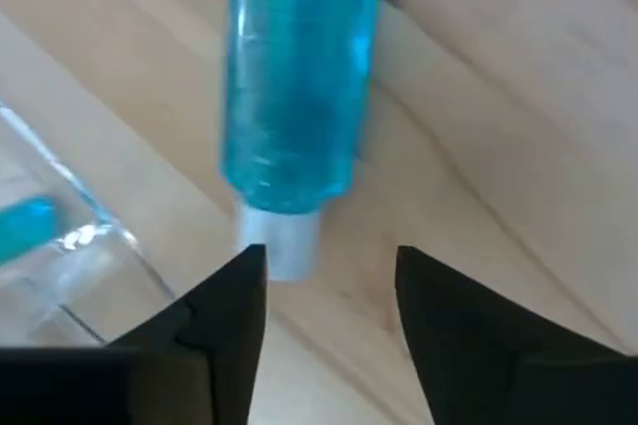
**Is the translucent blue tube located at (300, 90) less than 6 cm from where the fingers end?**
yep

